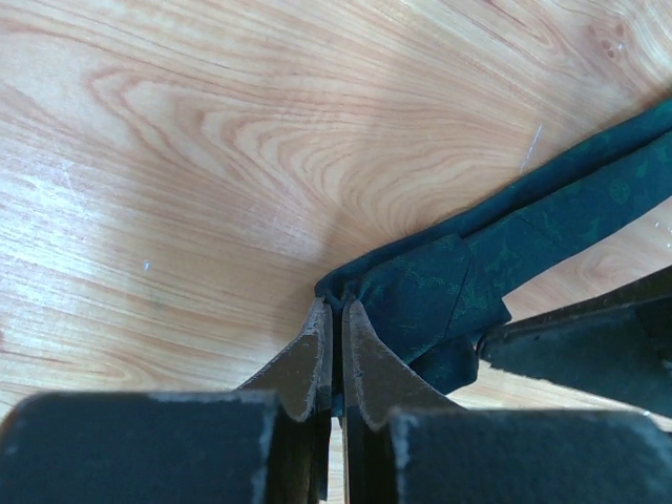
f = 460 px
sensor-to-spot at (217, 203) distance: 15.0 cm
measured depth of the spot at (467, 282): 16.6 cm
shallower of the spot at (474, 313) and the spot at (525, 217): the spot at (474, 313)
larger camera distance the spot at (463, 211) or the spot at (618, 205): the spot at (618, 205)
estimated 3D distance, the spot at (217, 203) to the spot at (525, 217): 13.0 cm
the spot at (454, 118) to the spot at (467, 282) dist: 6.6 cm
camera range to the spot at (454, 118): 18.0 cm
